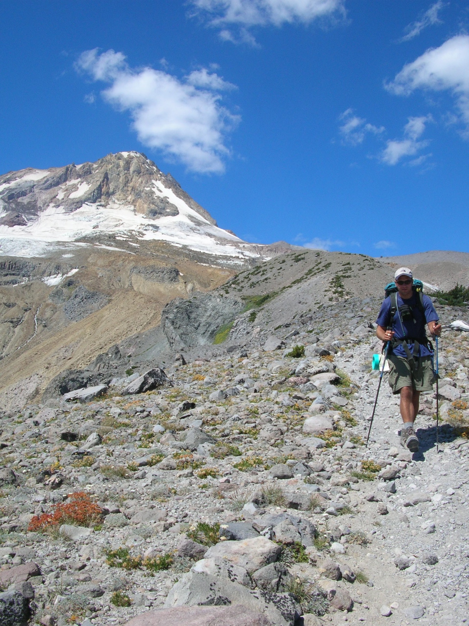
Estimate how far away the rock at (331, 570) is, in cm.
348.0
